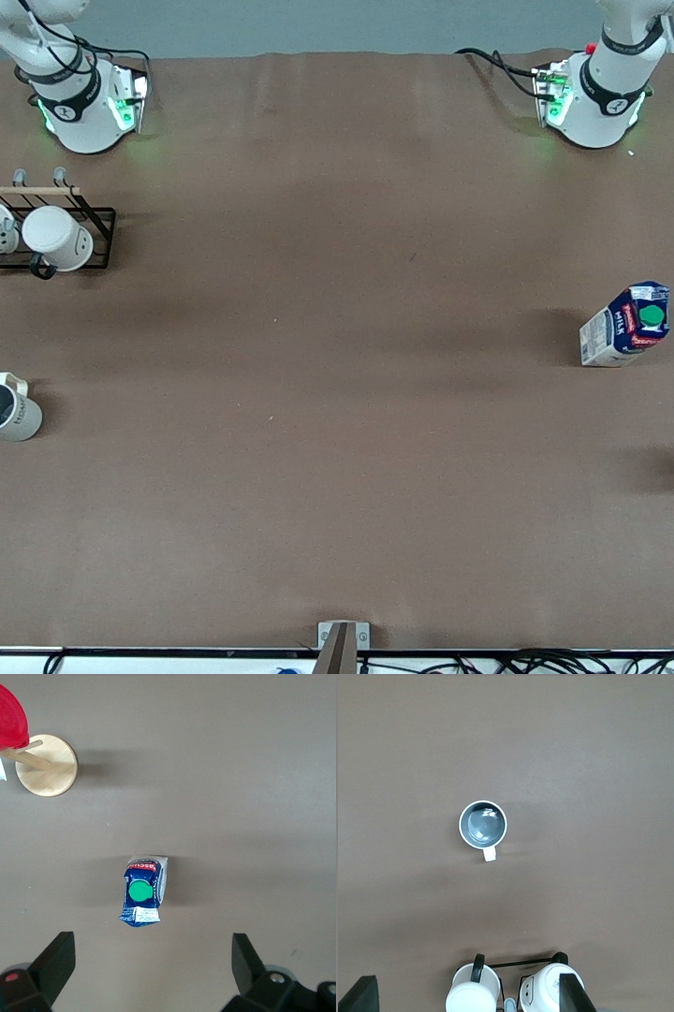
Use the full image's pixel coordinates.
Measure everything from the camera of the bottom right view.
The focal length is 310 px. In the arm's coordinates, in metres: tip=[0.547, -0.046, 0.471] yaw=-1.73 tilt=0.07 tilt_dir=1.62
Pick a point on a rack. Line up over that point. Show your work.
Rack: pixel (507, 1005)
Going straight down, the gripper lands at: (498, 866)
Offset right in the picture ≈ 0.020 m
Offset up in the picture ≈ -0.226 m
Picture right, in the arm's axes = (cos(yaw), sin(yaw)) = (cos(-1.73), sin(-1.73)) = (-0.159, -0.987)
Picture up, in the arm's axes = (-sin(yaw), cos(yaw)) = (0.987, -0.159)
Move = offset right × picture right + offset up × picture up = 0.020 × (-0.159, -0.987) + (-0.226) × (0.987, -0.159) = (-0.226, 0.016) m
New position = tip + move = (0.547, -0.046) + (-0.226, 0.016) = (0.321, -0.030) m
Distance to move = √((-0.226)² + 0.016²) = 0.227 m
Lined up to begin with (within 0.02 m)? 0.227 ≥ 0.02, so no
